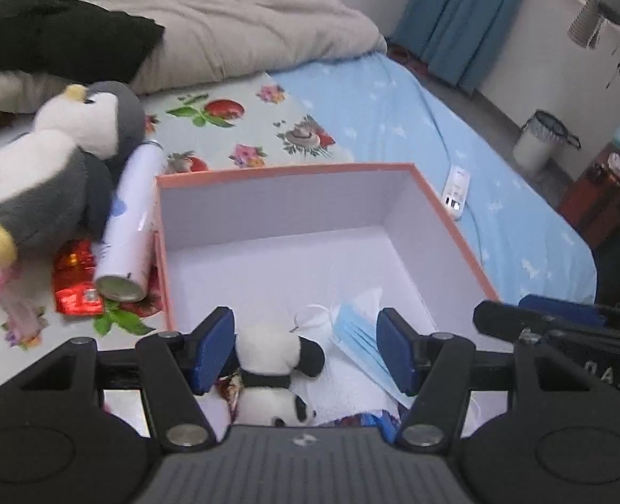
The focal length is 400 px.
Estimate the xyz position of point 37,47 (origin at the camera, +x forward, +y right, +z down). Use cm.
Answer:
(41.3, -38.8, -28.2)

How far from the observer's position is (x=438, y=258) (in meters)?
0.462

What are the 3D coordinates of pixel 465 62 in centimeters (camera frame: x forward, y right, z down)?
(203.6, 92.1, -109.6)

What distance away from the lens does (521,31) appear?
5.857 feet

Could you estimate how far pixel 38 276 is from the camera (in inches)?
15.17

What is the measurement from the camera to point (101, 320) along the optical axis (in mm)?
388

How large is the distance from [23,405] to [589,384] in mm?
117

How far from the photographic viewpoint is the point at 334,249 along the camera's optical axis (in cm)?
52.0

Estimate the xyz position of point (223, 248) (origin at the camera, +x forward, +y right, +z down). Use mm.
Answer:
(478, -105, -3)

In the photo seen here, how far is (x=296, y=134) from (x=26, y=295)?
1.566 ft

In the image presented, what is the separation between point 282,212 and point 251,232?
0.046 m

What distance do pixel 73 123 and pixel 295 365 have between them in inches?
14.63

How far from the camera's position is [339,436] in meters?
0.063

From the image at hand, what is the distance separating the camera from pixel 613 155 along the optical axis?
52.37 inches

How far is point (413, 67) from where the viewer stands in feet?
7.289

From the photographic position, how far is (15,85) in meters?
0.431

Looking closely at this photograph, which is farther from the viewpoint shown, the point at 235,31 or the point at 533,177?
the point at 533,177

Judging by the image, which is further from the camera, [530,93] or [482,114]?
[482,114]

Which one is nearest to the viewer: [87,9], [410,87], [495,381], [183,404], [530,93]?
[183,404]

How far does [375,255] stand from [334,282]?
76 mm

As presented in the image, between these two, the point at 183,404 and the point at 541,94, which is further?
the point at 541,94

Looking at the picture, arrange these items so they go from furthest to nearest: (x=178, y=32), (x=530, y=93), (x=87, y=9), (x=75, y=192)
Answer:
(x=530, y=93) > (x=178, y=32) > (x=87, y=9) > (x=75, y=192)

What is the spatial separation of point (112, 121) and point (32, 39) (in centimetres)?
20.7
